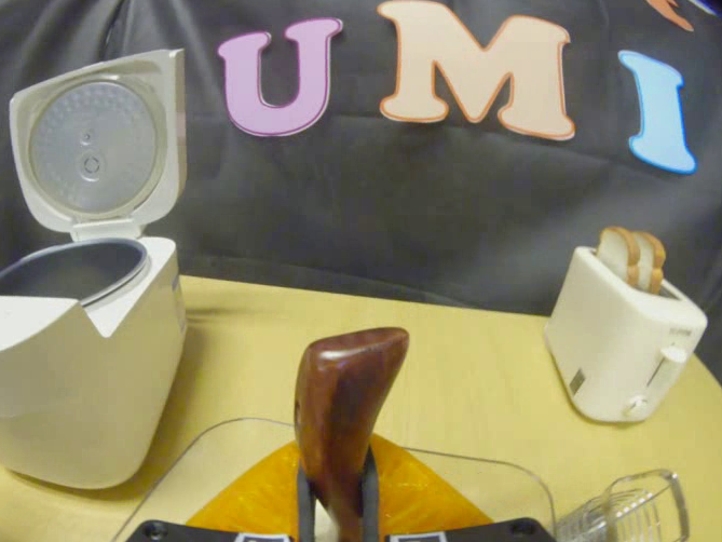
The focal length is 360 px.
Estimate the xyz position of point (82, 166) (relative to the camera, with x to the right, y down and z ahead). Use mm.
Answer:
(-317, -149, 289)

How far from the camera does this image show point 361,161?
613 mm

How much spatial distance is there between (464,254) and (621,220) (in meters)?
0.347

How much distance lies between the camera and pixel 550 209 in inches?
23.18

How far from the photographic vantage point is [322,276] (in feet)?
2.364

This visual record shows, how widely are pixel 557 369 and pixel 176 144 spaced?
56.8 cm

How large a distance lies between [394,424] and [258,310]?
305mm

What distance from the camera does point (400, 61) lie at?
1.704 ft

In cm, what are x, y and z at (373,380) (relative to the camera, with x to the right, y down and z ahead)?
(0.3, 3.1, 8.3)

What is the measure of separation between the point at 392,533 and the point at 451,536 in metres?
0.017

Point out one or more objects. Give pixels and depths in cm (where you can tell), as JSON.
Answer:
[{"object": "clear rice container", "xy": [504, 476]}, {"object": "clear chopstick holder", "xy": [624, 527]}, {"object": "cooker", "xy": [49, 390]}, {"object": "dark wooden spoon", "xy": [344, 395], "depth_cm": 8.1}, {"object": "wooden table", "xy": [482, 379], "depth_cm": 39.7}, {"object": "white toaster", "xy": [624, 348], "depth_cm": 28.2}]

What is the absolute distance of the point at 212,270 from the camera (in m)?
0.715

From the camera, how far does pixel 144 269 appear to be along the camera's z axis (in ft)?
0.852

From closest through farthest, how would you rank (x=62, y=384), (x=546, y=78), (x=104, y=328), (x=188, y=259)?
(x=62, y=384)
(x=104, y=328)
(x=546, y=78)
(x=188, y=259)

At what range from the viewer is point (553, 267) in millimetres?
623

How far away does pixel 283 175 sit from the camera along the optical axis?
62.8 cm

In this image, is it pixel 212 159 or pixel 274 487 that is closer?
pixel 274 487

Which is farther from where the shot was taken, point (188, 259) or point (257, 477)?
point (188, 259)
